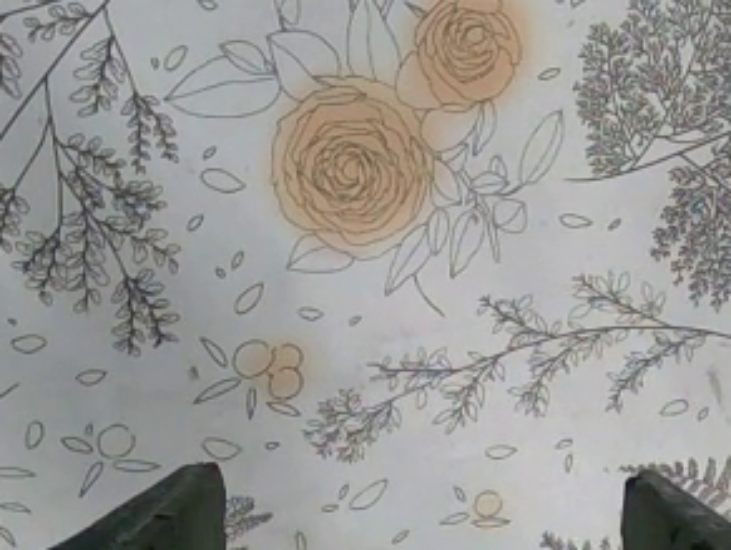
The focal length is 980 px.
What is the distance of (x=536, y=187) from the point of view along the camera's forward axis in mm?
249

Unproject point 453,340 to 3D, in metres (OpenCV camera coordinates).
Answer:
(0.022, 0.017, 0.246)

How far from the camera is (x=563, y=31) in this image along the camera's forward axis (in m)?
0.249

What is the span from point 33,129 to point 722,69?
17.2cm

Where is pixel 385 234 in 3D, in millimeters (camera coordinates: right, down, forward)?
(5, -9, 241)

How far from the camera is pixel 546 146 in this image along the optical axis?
0.817 ft

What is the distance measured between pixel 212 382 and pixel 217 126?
59 millimetres

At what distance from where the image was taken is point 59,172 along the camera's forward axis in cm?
22.3

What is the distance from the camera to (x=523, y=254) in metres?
0.249

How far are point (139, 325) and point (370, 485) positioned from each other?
6.9 centimetres

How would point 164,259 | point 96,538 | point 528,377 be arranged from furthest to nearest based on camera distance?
point 528,377 > point 164,259 > point 96,538

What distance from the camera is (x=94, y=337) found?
226 mm

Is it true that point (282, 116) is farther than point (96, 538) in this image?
Yes

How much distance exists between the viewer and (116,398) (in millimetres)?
228

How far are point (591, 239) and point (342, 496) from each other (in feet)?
0.301

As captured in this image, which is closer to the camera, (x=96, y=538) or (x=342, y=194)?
(x=96, y=538)

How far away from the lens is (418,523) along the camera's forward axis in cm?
24.6

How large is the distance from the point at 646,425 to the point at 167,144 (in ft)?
0.471

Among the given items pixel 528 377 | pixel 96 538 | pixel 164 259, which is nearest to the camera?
pixel 96 538

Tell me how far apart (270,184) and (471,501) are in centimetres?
9.5

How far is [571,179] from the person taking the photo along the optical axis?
0.251 metres

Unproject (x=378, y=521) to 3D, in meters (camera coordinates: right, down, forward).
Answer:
(0.003, 0.062, 0.244)
